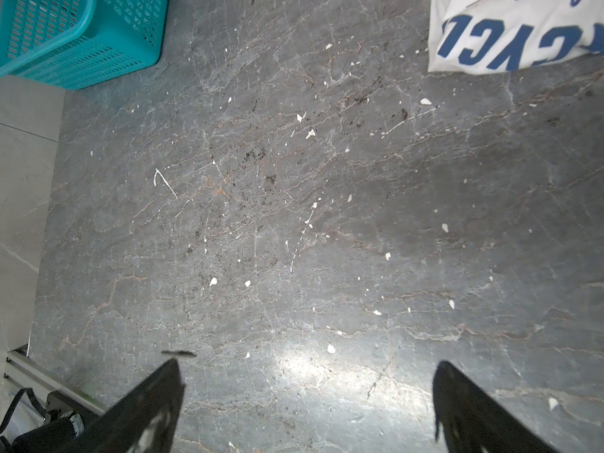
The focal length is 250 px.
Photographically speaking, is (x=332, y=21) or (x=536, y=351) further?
(x=332, y=21)

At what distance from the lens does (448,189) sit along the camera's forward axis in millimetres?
204

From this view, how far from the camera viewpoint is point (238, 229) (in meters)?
0.297

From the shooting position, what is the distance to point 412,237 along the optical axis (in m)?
0.213

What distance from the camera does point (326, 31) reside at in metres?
0.268

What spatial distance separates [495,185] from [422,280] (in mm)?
88

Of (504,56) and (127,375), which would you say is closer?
(504,56)

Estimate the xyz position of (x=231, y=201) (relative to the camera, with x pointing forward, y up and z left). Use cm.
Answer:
(30.5, 2.7, 8.3)

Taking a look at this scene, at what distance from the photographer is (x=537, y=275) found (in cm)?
17.4

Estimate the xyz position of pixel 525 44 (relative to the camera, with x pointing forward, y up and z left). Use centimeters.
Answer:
(16.0, 11.1, -14.6)

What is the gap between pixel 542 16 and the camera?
5.94 inches

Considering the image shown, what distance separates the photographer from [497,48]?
0.549ft

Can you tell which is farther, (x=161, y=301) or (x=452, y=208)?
(x=161, y=301)

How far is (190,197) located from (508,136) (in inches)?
13.31

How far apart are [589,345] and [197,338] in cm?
35.0

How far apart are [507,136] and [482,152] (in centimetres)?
1.9

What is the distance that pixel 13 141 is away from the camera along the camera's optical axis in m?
0.543

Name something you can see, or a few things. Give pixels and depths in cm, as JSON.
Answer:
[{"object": "teal basket", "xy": [76, 42], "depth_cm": 34.0}]
